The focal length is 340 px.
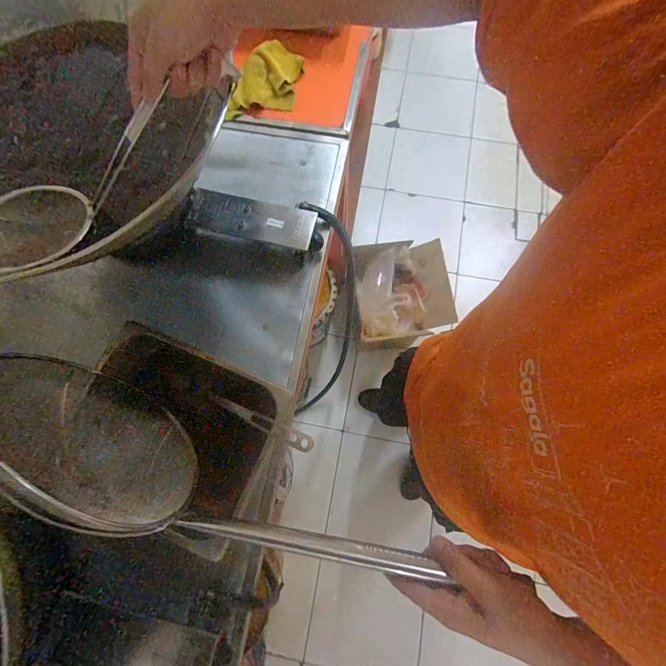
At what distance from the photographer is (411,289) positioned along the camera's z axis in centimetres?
137.0

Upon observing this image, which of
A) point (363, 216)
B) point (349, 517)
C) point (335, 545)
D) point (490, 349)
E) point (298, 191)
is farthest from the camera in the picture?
point (363, 216)

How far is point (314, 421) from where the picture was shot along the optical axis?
4.834ft

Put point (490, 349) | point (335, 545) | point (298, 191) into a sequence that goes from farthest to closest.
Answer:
point (298, 191)
point (490, 349)
point (335, 545)

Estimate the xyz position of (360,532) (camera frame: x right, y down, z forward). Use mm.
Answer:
(106, 754, 1297)

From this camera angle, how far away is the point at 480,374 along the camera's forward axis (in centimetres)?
47.1

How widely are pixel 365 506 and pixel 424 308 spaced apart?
81.5 cm

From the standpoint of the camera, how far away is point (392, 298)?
52.83 inches

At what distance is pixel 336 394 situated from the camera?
58.77 inches

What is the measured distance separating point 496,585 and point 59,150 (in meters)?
0.856

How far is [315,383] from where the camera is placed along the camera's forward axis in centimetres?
145.4

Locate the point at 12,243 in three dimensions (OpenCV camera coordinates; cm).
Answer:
(-41.1, -11.5, 44.2)

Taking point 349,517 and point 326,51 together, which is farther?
point 349,517

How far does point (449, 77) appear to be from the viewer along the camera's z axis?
1911 millimetres

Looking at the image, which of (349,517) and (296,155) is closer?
(296,155)

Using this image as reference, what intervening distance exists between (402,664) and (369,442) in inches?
31.54

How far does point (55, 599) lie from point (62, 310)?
0.442m

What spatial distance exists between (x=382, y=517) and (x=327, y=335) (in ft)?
2.471

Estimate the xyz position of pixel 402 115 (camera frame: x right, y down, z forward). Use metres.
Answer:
(0.404, -1.251, 1.983)

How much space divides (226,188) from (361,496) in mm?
1200

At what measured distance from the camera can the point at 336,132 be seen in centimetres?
79.0

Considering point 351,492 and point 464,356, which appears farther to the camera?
point 351,492

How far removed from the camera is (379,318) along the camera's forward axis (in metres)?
1.293
